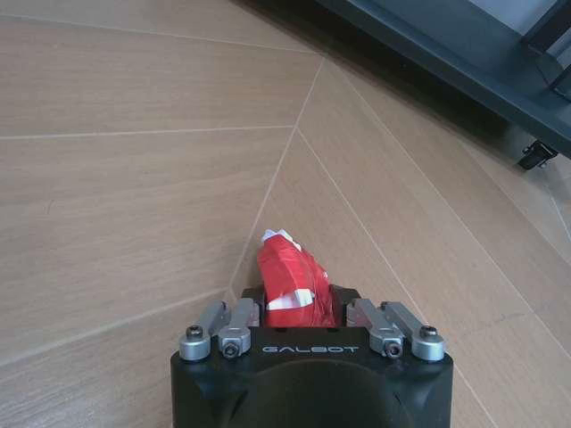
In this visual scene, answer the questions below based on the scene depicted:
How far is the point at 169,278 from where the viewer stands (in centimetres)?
20.6

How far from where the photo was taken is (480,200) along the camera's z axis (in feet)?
1.34

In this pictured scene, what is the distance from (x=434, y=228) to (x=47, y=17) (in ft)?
1.30

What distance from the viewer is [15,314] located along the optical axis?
0.17 m

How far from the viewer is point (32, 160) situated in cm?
21.4

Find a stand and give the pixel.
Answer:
[446,53]

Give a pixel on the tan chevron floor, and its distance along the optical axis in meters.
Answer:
(134, 169), 0.240 meters

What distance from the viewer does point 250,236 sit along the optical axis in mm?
249

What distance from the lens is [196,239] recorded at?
0.23 m

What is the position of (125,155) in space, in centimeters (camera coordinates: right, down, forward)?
(-10.9, -4.3, 24.4)

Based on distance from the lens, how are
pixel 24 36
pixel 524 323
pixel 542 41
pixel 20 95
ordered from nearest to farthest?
pixel 20 95 → pixel 24 36 → pixel 524 323 → pixel 542 41

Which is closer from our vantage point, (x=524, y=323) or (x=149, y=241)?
(x=149, y=241)

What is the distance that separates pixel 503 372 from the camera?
0.865 ft

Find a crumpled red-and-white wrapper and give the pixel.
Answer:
[288, 280]

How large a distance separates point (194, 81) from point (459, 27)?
0.47m

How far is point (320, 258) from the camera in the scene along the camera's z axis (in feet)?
0.88

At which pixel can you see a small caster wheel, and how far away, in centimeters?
(537,157), 49.8 centimeters

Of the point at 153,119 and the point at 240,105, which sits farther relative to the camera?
the point at 240,105

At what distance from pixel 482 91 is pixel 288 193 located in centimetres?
31.2

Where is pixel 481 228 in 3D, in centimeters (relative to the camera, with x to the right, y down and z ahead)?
(21.6, 1.3, 37.3)

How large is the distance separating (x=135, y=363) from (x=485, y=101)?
18.90 inches
